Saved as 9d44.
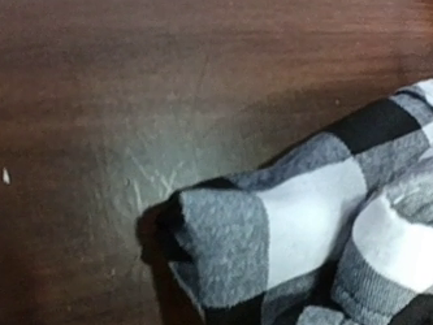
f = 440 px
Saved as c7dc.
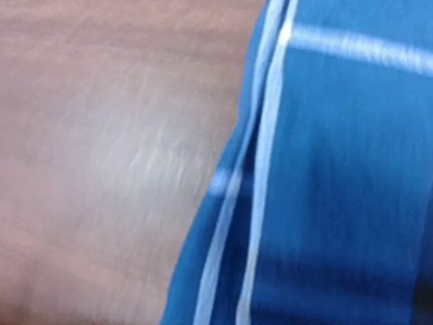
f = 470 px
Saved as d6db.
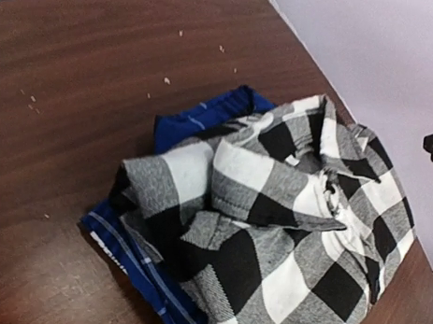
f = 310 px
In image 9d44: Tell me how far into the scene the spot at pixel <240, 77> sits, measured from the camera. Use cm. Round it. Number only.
18
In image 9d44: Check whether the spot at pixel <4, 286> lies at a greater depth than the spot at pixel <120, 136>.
No.
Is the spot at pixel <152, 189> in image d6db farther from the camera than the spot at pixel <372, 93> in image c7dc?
Yes.
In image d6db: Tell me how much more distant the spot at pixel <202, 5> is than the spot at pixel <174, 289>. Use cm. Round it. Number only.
23
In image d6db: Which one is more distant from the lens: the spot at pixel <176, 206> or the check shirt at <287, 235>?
check shirt at <287, 235>
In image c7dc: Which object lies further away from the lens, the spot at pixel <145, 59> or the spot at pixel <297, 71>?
spot at pixel <145, 59>
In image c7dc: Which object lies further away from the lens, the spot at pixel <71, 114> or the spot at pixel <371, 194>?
spot at pixel <71, 114>
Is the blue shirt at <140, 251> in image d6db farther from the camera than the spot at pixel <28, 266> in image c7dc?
Yes.
